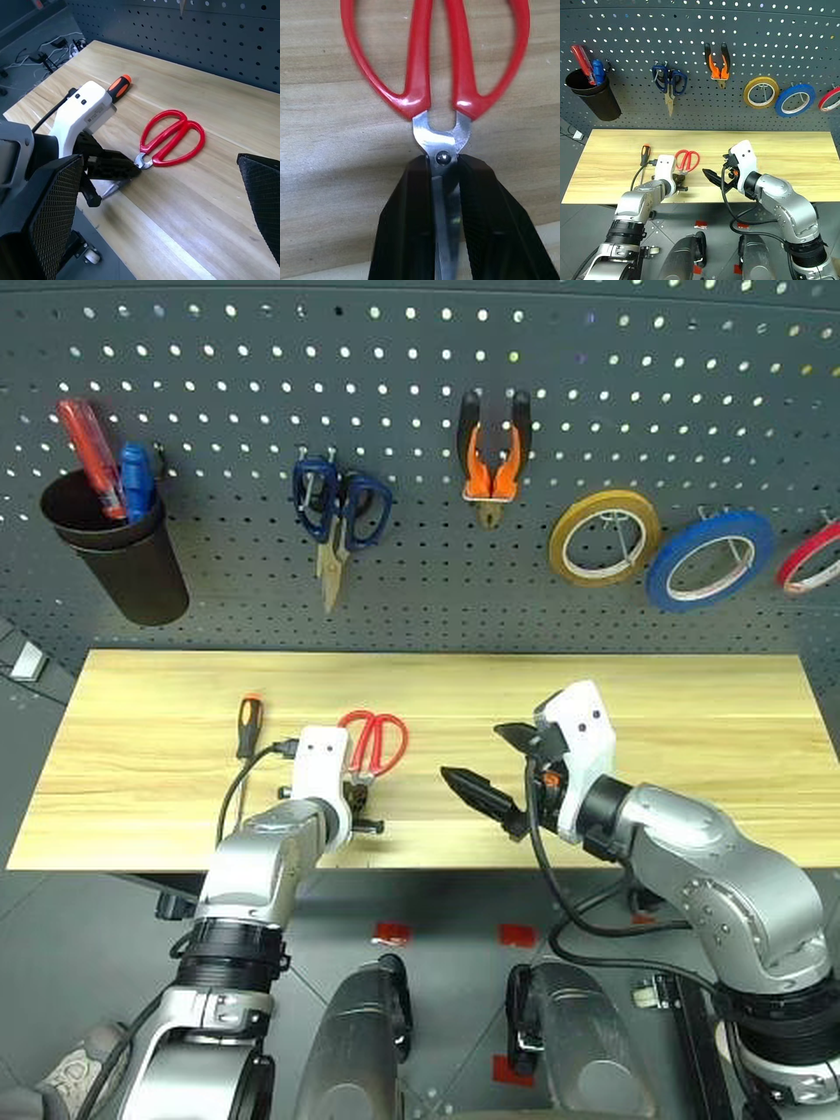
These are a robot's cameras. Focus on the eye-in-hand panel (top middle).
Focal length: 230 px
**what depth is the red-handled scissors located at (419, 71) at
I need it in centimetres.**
10.0 centimetres

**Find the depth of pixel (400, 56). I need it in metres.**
0.106 metres

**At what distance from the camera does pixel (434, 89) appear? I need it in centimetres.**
10.5 centimetres

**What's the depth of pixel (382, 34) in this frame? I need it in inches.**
4.2 inches

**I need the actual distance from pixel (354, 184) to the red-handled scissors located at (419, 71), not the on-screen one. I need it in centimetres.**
5.7 centimetres

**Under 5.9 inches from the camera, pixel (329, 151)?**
yes

